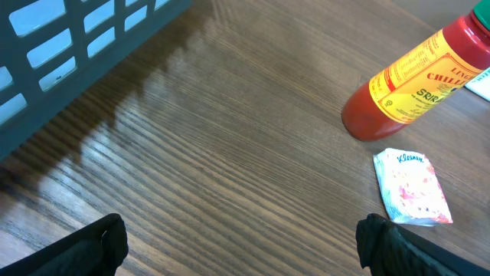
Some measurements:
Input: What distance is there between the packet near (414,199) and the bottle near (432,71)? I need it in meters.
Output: 0.118 meters.
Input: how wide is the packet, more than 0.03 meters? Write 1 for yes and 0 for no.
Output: 1
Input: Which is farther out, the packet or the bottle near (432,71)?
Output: The packet.
